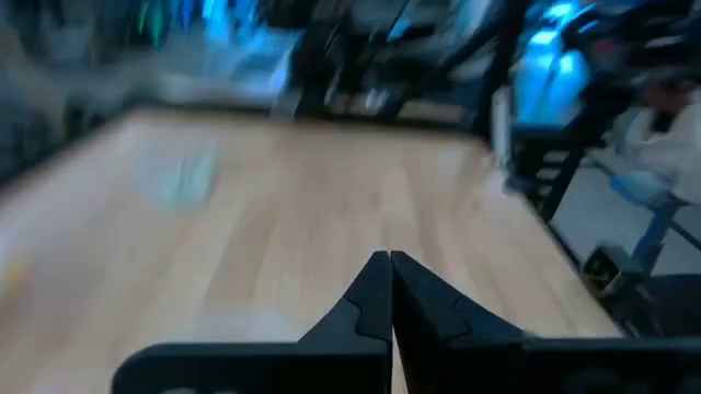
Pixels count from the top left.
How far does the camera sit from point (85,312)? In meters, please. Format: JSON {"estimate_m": 0.314}
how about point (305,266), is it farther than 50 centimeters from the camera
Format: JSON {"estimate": false}
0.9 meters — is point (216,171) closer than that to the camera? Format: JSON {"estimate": true}
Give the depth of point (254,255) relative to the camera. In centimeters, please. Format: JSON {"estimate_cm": 39.3}
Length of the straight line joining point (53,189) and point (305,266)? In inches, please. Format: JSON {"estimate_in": 13.9}
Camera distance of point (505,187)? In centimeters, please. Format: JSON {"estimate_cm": 57.5}
